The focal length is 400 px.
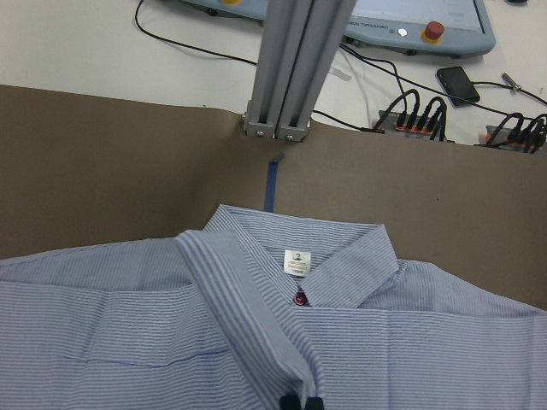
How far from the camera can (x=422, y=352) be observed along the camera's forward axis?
0.360 meters

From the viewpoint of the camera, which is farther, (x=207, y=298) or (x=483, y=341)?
(x=483, y=341)

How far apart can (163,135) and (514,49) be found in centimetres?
67.9

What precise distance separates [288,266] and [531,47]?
692 millimetres

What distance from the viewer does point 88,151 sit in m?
0.397

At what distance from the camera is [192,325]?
0.341m

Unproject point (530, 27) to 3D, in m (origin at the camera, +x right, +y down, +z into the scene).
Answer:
(0.498, -0.349, 0.766)

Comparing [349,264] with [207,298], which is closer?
[207,298]

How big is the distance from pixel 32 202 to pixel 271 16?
0.271 metres

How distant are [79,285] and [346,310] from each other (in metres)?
0.238

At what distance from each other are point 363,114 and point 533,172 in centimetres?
24.2

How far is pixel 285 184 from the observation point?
41.4cm

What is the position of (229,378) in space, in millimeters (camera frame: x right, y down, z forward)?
(-36, 139, 322)

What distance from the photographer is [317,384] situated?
6.71 inches

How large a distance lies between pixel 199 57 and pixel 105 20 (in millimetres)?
159

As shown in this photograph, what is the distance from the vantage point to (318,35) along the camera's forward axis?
12.25 inches

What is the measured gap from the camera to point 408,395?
1.122 feet

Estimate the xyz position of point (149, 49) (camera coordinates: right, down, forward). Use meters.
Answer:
(-0.189, -0.239, 0.602)

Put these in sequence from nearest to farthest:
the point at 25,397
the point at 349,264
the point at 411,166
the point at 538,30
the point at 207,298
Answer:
the point at 207,298 < the point at 25,397 < the point at 349,264 < the point at 411,166 < the point at 538,30

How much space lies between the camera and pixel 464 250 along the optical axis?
414mm

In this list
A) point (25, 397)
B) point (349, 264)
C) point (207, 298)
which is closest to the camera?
point (207, 298)

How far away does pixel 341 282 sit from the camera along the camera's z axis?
37.9cm

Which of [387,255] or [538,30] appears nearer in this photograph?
[387,255]
